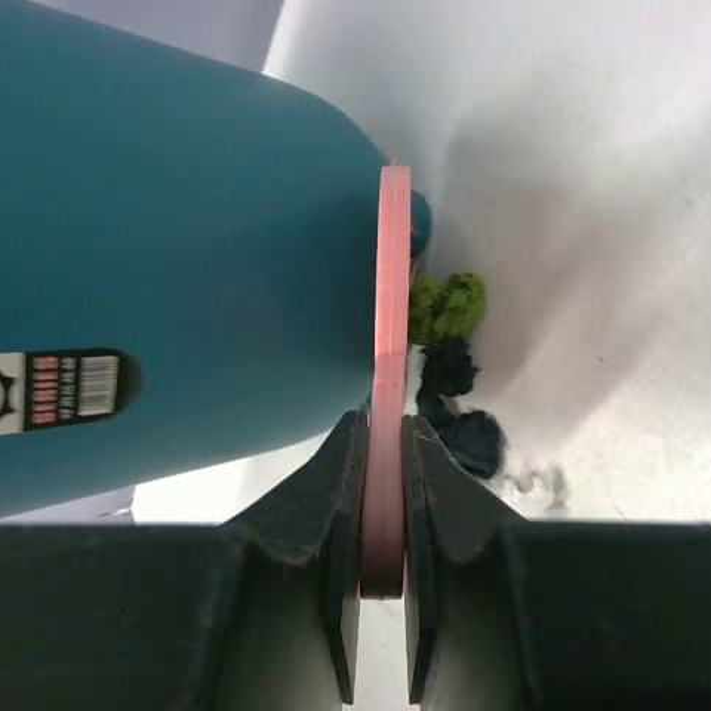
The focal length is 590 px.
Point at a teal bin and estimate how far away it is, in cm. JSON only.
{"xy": [153, 214], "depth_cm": 19.8}
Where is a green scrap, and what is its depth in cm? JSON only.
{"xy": [446, 311], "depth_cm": 26.8}
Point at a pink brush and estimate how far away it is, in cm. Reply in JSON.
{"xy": [382, 499], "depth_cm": 11.6}
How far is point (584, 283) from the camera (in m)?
0.234
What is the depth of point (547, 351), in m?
0.250
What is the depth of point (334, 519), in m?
0.080
